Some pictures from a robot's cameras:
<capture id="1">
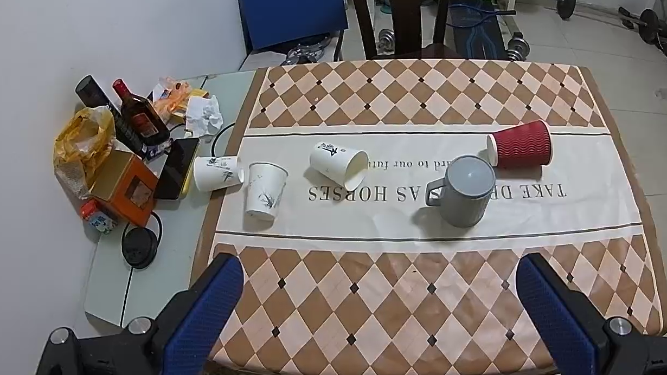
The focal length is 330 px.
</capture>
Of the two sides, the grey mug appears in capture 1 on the right.
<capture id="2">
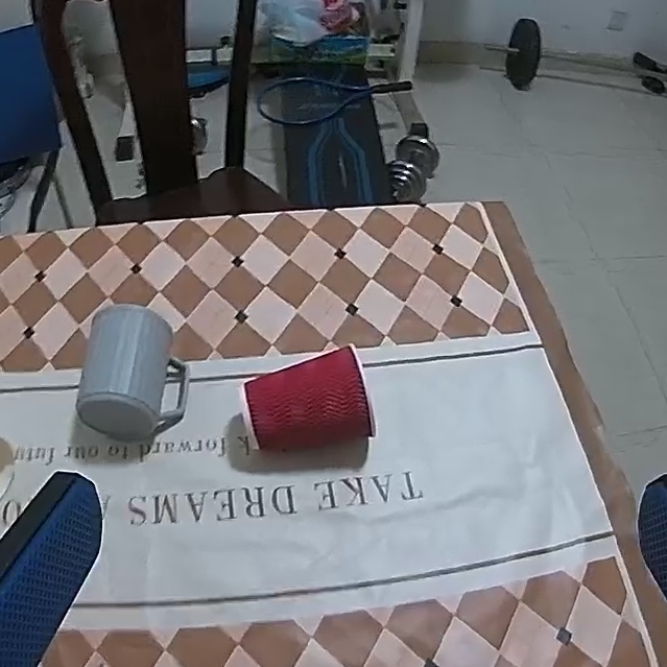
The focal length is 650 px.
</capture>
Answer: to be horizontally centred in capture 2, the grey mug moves right.
